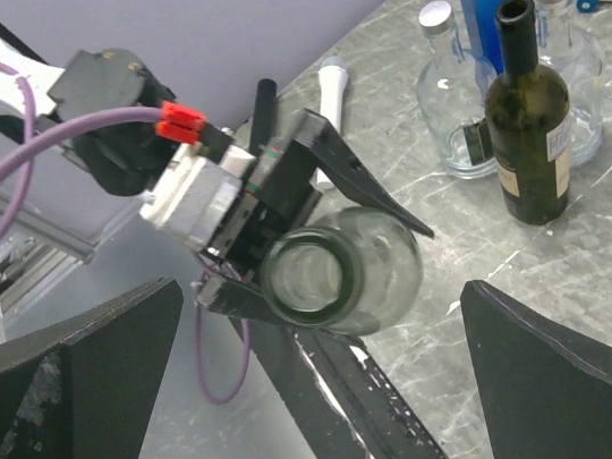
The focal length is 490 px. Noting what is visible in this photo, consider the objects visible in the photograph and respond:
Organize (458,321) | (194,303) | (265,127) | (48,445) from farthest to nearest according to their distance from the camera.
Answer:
(265,127), (194,303), (458,321), (48,445)

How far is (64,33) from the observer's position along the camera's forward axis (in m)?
0.690

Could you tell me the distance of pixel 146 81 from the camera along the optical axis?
11.05 inches

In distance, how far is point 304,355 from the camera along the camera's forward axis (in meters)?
0.627

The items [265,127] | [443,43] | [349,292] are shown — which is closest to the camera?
[349,292]

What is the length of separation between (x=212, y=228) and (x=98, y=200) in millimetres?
702

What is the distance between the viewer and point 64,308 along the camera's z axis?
86.7cm

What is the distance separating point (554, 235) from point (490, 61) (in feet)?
0.736

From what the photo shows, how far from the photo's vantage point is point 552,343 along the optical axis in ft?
0.290

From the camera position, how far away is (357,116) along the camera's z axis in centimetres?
77.3

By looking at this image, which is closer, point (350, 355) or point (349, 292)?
point (349, 292)

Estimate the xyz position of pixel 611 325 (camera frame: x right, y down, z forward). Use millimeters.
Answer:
(317, 100, 489)

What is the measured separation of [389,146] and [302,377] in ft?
1.143

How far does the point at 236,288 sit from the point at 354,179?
0.099 metres

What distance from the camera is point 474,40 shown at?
587mm

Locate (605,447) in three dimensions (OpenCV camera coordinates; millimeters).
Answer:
(42, 31, 66)

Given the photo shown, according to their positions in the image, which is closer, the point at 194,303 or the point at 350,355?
the point at 350,355

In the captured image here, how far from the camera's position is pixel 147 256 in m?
0.835

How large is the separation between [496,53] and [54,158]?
661 millimetres

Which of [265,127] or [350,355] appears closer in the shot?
[350,355]

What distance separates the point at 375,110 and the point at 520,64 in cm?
38.7

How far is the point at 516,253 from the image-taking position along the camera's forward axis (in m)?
0.566

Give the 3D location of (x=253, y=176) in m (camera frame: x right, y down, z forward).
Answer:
(-0.031, -0.032, 0.294)
